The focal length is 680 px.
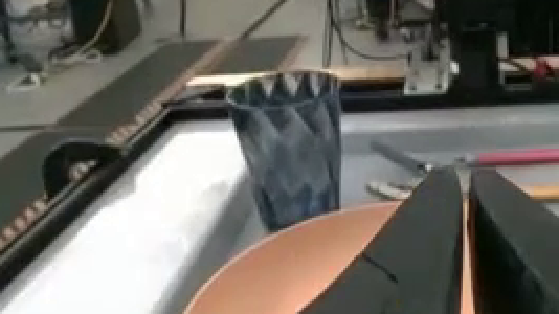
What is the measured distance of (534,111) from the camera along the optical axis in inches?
30.13

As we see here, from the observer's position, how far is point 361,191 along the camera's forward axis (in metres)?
0.659

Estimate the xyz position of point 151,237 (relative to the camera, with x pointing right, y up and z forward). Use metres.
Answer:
(-0.108, -0.069, 0.638)

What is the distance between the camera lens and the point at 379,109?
0.833 meters

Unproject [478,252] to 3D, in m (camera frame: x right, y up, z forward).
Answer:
(0.026, -0.013, 0.088)

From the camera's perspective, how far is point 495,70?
2.550 feet

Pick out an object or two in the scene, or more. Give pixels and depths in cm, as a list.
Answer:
- cup (285, 149): 59.1 cm

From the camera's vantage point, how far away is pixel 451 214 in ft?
0.278

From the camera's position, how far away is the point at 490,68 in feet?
2.543

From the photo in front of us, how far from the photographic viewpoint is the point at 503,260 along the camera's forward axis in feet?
0.254

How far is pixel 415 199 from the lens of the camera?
9.0 cm
